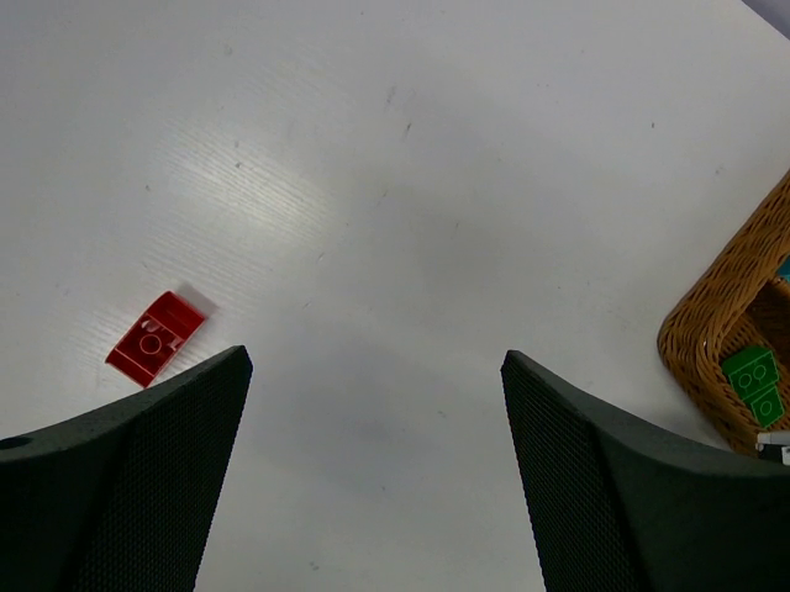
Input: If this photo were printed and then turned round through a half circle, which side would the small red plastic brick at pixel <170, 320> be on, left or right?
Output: right
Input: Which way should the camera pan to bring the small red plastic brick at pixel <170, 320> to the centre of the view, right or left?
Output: left
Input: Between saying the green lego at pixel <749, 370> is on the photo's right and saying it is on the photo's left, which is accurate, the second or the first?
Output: the first
